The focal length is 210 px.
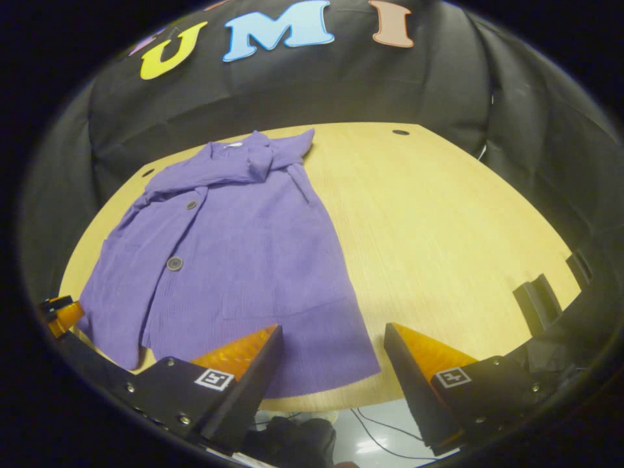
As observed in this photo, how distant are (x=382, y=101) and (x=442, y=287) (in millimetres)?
691

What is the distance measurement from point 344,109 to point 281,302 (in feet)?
2.228

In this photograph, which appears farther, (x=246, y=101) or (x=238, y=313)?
(x=246, y=101)

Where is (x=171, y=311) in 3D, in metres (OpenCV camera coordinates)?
(-0.146, 0.087, 0.164)

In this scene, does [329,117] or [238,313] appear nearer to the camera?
[238,313]

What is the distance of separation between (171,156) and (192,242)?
0.653m

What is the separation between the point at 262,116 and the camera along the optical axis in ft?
1.888

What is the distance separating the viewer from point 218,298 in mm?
177

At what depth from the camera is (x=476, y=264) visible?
17.4cm

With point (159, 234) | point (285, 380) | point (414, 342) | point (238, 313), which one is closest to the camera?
point (414, 342)

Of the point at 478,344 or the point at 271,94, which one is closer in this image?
the point at 478,344

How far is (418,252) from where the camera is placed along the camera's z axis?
199 mm

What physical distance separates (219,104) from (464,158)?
0.743 meters

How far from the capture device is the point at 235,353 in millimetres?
97

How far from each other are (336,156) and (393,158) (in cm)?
11.6

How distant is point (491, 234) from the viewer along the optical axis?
200 millimetres

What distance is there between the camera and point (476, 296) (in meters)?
0.148

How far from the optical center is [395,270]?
18.8 cm

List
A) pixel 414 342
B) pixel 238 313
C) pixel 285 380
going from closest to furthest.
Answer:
pixel 414 342
pixel 285 380
pixel 238 313

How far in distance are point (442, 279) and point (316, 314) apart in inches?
4.94

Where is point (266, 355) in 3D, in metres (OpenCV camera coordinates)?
(-0.029, 0.081, 0.102)

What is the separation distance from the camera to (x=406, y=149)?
41.0 centimetres

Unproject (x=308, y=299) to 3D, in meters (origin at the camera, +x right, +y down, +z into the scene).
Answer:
(-0.004, 0.064, 0.173)
